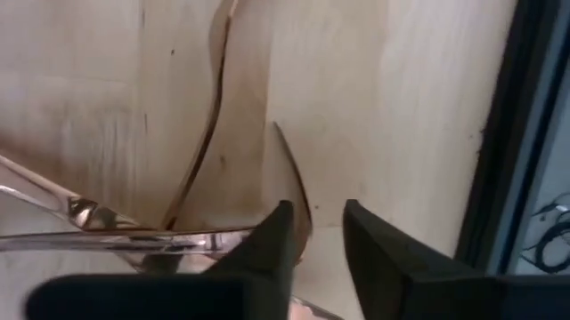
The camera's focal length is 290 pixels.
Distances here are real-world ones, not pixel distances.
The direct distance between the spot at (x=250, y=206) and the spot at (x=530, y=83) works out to 13.7cm.
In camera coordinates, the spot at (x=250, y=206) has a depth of 12.4cm.
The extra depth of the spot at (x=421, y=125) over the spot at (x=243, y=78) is 2.4cm.
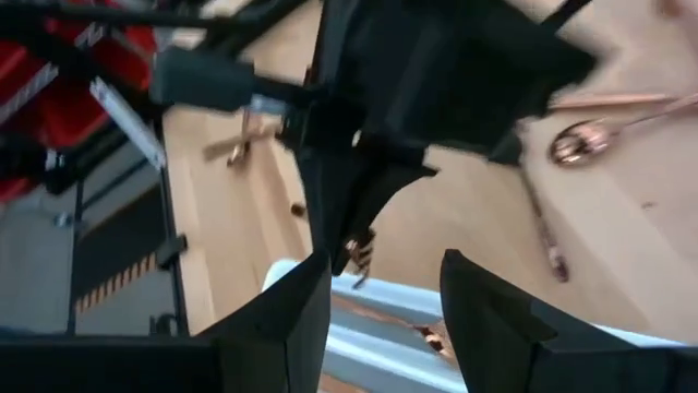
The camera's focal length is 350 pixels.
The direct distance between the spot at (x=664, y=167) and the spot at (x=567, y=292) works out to 12.5cm.
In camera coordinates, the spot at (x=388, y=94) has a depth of 12.3cm.
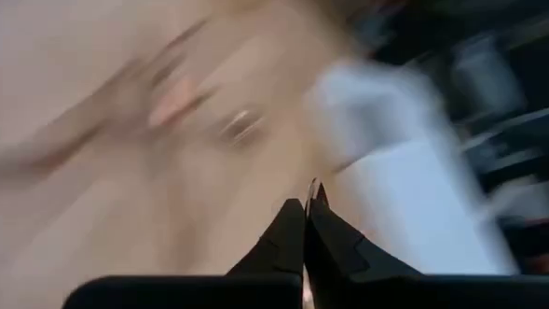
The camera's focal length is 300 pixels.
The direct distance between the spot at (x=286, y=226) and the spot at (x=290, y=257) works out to 1.6cm.
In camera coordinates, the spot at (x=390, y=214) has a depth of 39.9cm.
